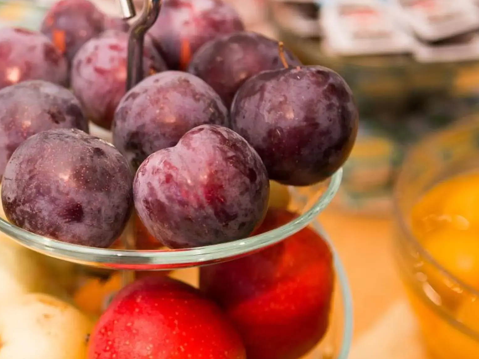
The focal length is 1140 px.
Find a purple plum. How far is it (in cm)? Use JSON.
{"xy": [202, 189], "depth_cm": 40.6}
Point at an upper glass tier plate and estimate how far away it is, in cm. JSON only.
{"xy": [94, 255], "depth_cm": 41.5}
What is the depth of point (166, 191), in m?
0.411
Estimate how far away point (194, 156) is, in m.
0.412
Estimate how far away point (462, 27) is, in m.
0.728
